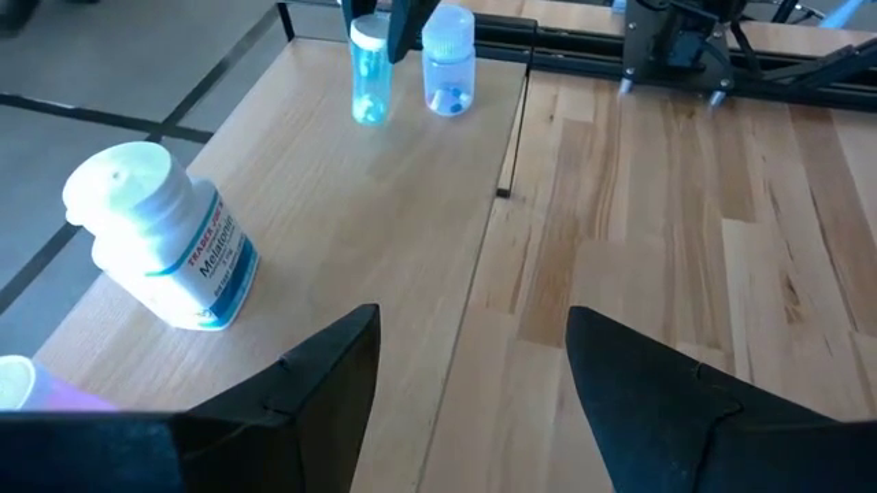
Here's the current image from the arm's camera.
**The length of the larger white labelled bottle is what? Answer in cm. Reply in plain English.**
8.7 centimeters or so.

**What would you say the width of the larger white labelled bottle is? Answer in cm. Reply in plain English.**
Around 5.5 centimeters across.

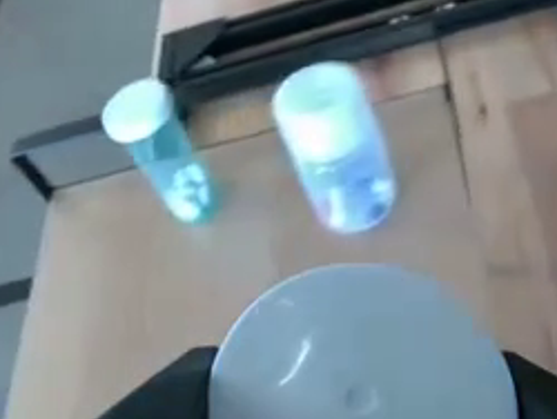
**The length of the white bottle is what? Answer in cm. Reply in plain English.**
6.7 centimeters or so.

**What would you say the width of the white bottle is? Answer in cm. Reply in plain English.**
Around 3.5 centimeters across.

